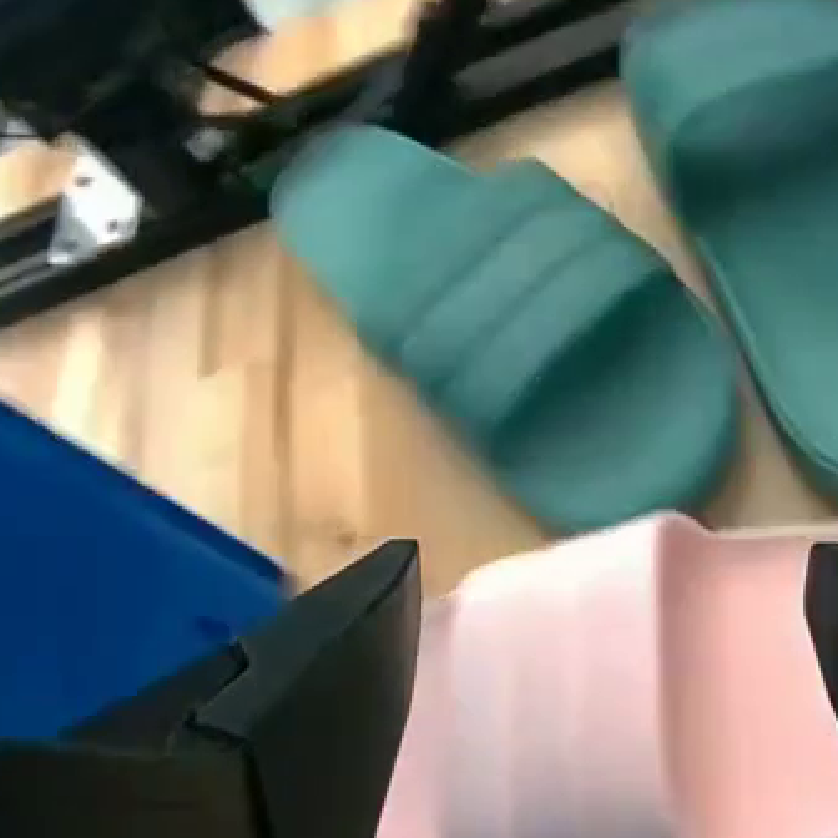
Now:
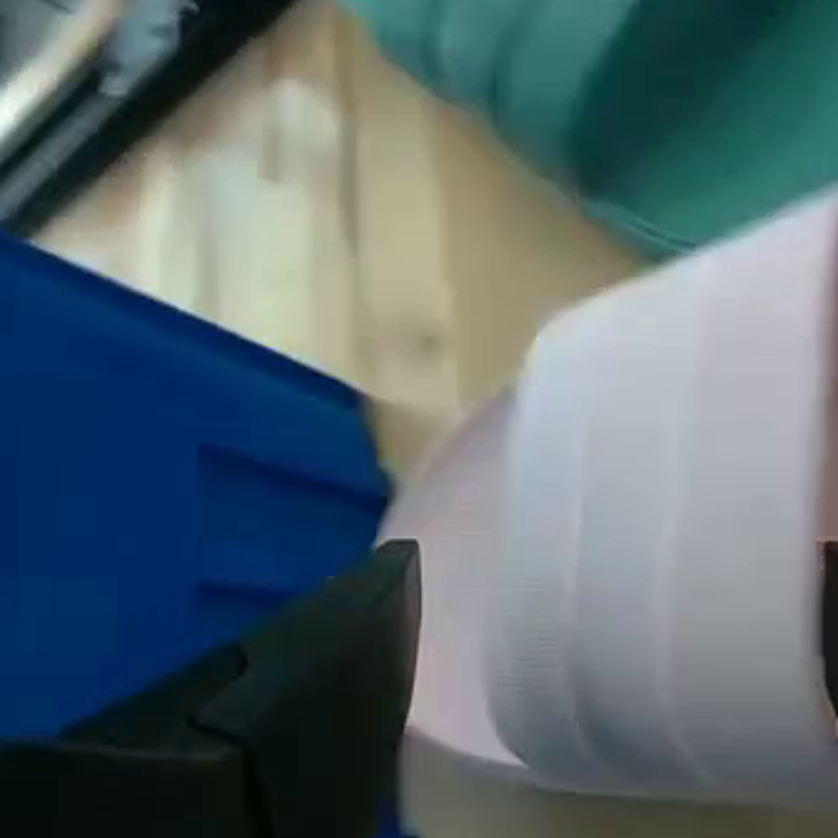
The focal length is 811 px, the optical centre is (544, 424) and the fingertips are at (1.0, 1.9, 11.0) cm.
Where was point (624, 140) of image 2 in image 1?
[519, 430]
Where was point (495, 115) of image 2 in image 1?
[431, 396]
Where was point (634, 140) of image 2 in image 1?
[524, 430]
